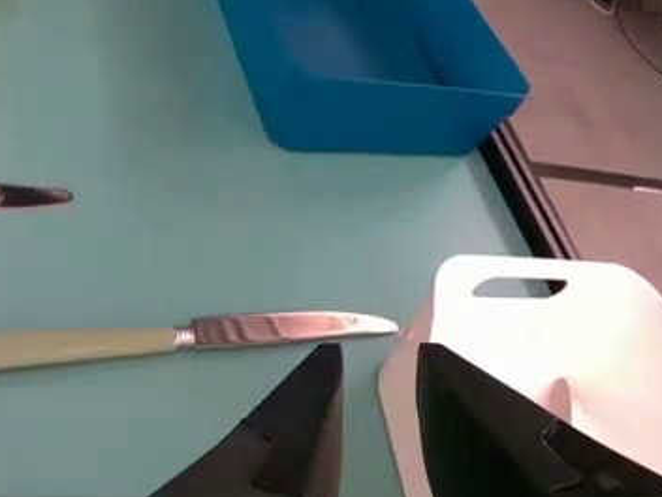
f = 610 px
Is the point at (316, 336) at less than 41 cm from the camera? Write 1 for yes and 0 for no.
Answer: 1
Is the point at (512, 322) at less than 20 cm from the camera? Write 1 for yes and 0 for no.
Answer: 0
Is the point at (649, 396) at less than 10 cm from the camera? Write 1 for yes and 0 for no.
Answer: 0
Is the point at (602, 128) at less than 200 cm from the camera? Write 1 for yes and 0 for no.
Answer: 0
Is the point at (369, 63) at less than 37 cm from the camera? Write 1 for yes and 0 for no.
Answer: 0
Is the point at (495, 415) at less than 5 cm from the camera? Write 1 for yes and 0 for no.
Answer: 0
